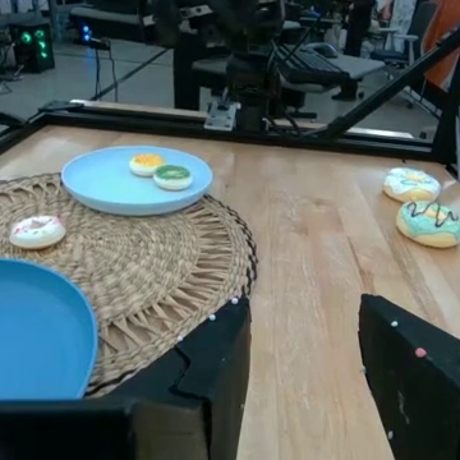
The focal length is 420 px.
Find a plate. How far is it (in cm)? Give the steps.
Pixel: (115, 192)
Endpoints: (63, 180), (211, 180)
Apparent size = 211 - 63 = 148 px
Physical size ≈ 17.9 cm
Depth = focal length × physical size / apparent size = 420 × 17.9 / 148 = 50.8 cm
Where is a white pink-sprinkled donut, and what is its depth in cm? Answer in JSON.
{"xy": [38, 230], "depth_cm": 39.9}
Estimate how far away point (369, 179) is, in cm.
65.3
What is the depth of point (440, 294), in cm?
41.5
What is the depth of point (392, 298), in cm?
40.1
